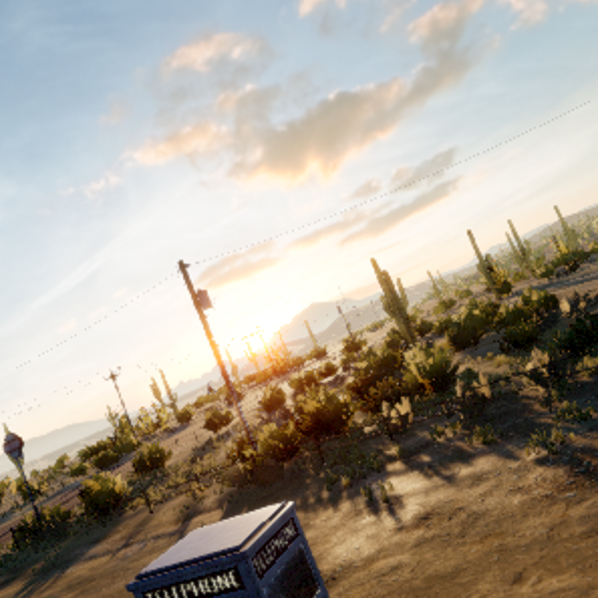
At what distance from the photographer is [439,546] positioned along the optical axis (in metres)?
10.8

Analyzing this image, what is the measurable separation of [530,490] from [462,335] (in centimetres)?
2517

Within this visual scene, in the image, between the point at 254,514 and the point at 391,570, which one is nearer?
the point at 254,514

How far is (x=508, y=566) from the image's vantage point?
916 centimetres

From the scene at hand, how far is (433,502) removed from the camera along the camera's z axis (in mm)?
13070

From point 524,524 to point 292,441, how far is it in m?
13.7

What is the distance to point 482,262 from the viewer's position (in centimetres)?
7865

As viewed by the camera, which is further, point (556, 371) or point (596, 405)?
point (556, 371)

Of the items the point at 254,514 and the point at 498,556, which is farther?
the point at 498,556

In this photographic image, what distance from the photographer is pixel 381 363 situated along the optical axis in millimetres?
38125

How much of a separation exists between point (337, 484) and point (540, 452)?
5913 millimetres

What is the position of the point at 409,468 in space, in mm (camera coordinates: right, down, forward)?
(2692, 4304, 16383)

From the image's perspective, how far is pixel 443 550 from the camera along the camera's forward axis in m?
10.6

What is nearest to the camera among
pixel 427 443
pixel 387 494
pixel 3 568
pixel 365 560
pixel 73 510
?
pixel 365 560

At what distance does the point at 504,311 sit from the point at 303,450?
17881mm

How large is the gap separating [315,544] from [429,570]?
12.1 feet

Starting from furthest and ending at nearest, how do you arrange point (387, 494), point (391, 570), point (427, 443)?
point (427, 443) > point (387, 494) > point (391, 570)

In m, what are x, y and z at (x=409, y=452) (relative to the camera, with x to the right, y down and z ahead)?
(3.00, 4.34, 18.24)

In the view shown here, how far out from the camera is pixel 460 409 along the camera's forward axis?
20686mm

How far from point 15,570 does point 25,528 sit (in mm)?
4178

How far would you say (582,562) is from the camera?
27.9 ft

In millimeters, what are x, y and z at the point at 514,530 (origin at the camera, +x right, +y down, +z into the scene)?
(3292, 3641, 10299)

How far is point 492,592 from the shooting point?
8557 millimetres
